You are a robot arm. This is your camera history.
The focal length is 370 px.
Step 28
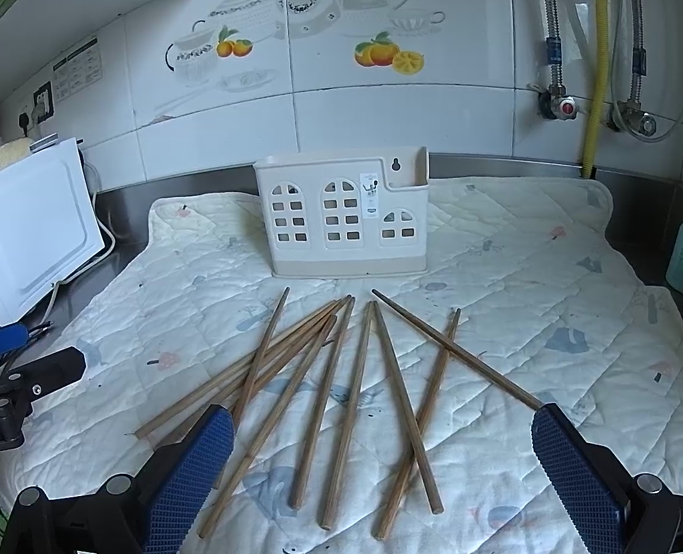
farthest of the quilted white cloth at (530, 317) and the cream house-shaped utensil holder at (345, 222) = The cream house-shaped utensil holder
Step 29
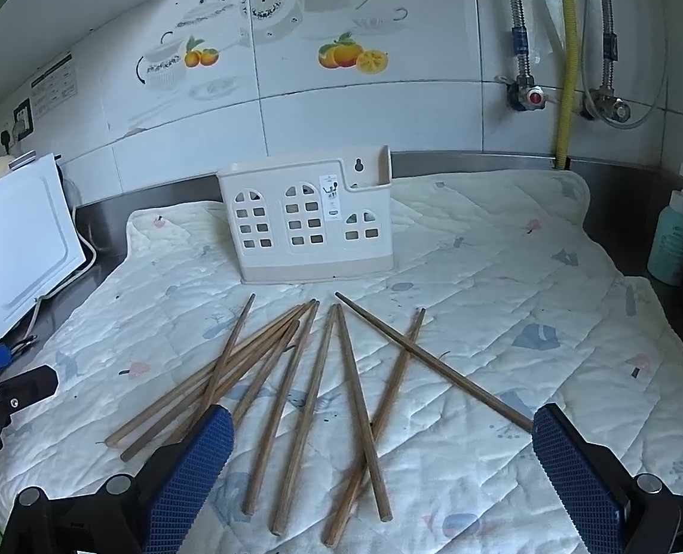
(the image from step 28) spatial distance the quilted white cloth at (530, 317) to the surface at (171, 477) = 35cm
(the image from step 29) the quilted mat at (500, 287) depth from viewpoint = 37cm
